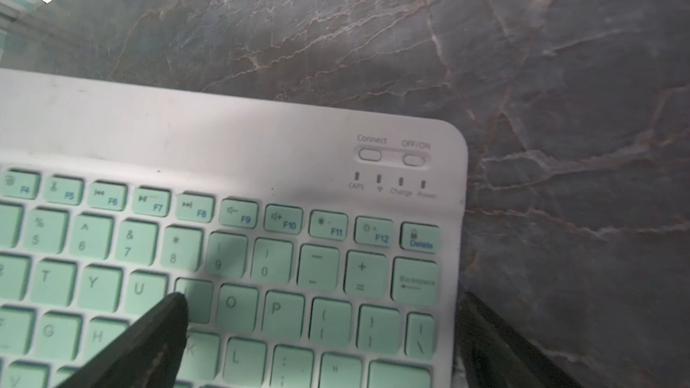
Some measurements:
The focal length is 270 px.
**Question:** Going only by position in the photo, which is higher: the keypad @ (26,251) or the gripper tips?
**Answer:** the keypad @ (26,251)

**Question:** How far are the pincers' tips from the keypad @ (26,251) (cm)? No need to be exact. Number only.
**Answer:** 12

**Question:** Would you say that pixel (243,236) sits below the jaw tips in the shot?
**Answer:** no

